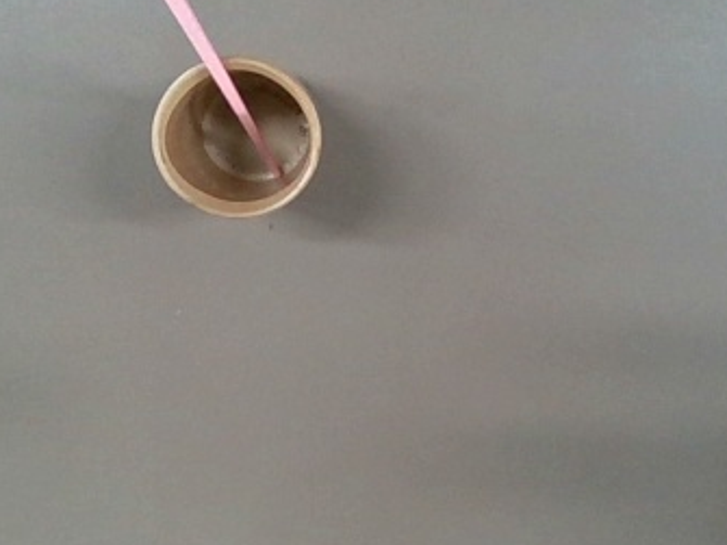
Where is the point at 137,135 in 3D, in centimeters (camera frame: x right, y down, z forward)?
(-14.6, -8.8, 53.6)

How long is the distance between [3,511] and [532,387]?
387mm

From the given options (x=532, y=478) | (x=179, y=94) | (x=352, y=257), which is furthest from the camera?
(x=532, y=478)

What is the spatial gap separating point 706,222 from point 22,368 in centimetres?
46.8

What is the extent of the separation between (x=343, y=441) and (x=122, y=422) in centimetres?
15.5

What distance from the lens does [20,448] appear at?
1.902ft

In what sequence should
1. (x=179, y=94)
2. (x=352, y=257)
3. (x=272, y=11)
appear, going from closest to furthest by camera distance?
(x=179, y=94) < (x=272, y=11) < (x=352, y=257)

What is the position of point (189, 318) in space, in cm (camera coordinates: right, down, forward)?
(-11.8, 3.1, 56.2)

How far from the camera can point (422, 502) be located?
594 millimetres

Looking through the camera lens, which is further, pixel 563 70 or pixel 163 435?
pixel 163 435

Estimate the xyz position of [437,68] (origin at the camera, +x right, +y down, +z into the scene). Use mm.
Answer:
(45, -128, 531)

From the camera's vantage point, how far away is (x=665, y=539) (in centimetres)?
60.4

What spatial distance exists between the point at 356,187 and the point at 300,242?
0.051 meters

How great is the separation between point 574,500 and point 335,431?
6.89 inches

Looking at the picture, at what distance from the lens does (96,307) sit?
1.834 feet

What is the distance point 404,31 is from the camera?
52.6 centimetres

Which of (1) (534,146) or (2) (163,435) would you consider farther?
(2) (163,435)

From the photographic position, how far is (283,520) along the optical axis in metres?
0.595

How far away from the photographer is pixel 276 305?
0.561m

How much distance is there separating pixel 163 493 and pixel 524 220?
31.4 centimetres

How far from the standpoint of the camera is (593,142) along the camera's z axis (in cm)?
54.3

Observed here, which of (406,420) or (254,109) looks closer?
(254,109)

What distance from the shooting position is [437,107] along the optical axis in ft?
1.759
